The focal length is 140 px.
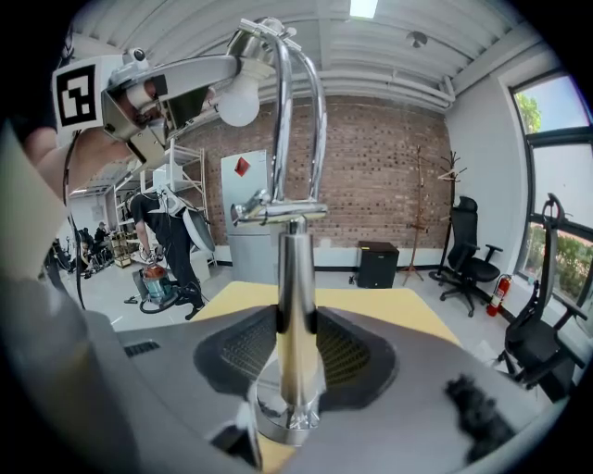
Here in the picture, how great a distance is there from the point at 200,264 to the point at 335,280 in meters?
1.95

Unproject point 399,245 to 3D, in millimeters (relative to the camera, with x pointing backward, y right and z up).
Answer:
(-1824, 1497, -104)

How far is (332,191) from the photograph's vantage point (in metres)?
1.80

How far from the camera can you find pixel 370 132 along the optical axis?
1.51m

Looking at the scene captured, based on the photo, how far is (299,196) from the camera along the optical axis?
6.195 feet

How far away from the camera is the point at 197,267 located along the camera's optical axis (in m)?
1.73

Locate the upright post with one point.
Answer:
(298, 297)

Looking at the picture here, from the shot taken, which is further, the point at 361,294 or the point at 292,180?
the point at 292,180

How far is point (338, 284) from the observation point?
1.71 meters

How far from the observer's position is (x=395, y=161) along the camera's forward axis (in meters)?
1.55

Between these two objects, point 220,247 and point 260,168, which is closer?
point 260,168

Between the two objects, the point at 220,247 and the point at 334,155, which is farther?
the point at 220,247

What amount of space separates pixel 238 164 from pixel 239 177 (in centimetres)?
13.9

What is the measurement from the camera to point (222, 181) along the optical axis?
1358 millimetres

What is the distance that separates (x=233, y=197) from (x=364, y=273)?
5.551 feet

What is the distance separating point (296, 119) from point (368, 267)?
2.17 metres

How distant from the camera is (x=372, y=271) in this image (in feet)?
4.85

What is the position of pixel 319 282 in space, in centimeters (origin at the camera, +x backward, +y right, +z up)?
(-178.7, 26.1, -58.2)
